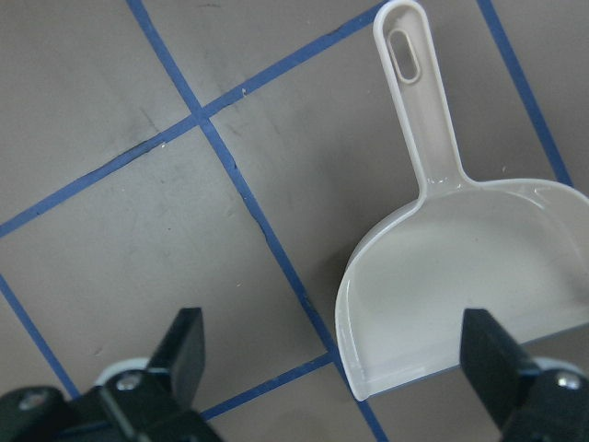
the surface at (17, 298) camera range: 15.0 inches
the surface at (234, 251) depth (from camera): 14.4 inches
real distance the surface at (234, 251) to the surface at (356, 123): 5.8 inches
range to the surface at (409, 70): 13.5 inches
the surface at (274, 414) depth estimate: 15.0 inches
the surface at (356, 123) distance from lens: 13.7 inches
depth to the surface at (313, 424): 15.0 inches
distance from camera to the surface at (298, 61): 13.5 inches
